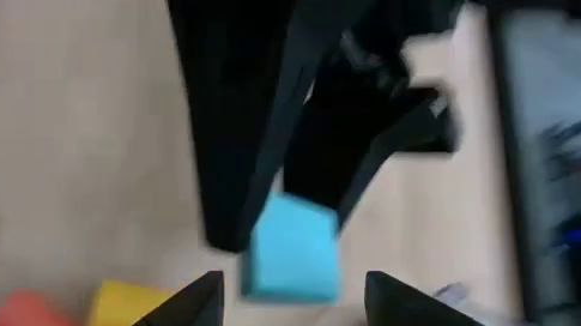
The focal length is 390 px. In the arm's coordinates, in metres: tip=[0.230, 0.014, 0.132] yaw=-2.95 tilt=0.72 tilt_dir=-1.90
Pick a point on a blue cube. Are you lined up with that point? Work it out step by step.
Blue cube: pixel (291, 269)
Spot straight below the gripper: (296, 284)
Gap right in the picture ≈ -0.002 m
Gap up in the picture ≈ 0.004 m
Picture right, in the arm's axes = (cos(yaw), sin(yaw)) = (cos(-2.95), sin(-2.95)) = (-0.982, -0.190)
Picture up, in the arm's axes = (-sin(yaw), cos(yaw)) = (0.190, -0.982)
Move = gap right × picture right + gap up × picture up = -0.002 × (-0.982, -0.190) + 0.004 × (0.190, -0.982) = (0.003, -0.004) m
Goal = tip + move = (0.230, 0.014) + (0.003, -0.004) = (0.233, 0.010) m
Length of the move = √(0.003² + (-0.004)²) = 0.005 m
Lined up (within 0.02 m)? 0.005 < 0.02, so yes
